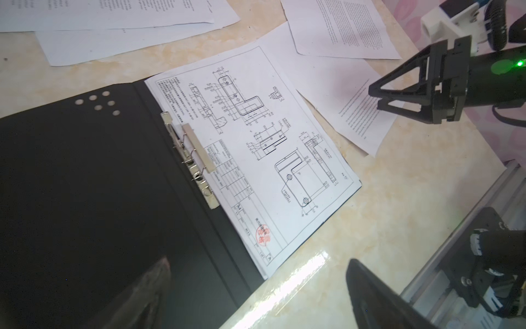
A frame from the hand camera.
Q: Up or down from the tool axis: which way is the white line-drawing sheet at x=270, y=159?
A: Down.
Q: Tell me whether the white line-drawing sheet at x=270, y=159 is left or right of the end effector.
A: Right.
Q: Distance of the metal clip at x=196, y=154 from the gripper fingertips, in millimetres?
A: 172 millimetres.
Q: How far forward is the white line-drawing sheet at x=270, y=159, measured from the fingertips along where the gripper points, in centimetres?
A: 18.8 centimetres.
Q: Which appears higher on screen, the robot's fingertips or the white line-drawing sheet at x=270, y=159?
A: The white line-drawing sheet at x=270, y=159.
